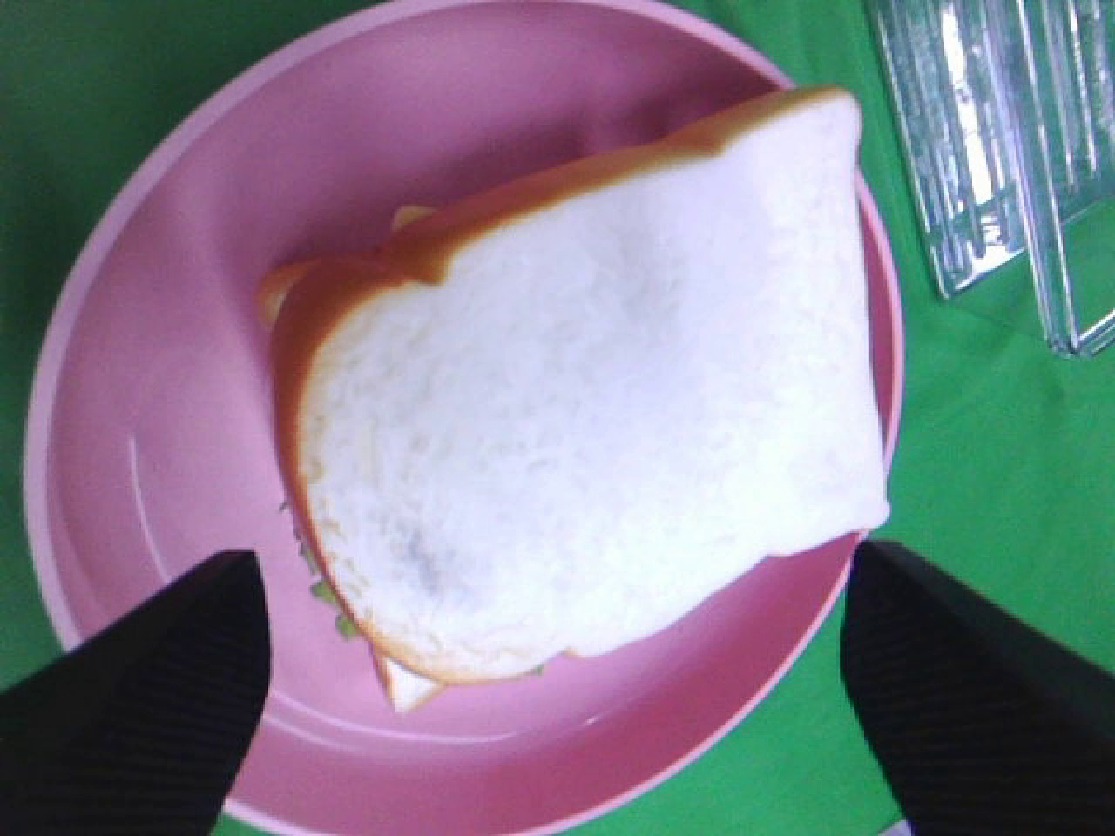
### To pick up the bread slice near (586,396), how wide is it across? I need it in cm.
12.4 centimeters wide.

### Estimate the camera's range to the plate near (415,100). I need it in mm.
The plate near (415,100) sits about 182 millimeters away.

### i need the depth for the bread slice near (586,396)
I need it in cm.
Its depth is about 16.6 centimeters.

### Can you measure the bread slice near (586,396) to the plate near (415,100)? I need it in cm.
It comes to 7.4 centimeters.

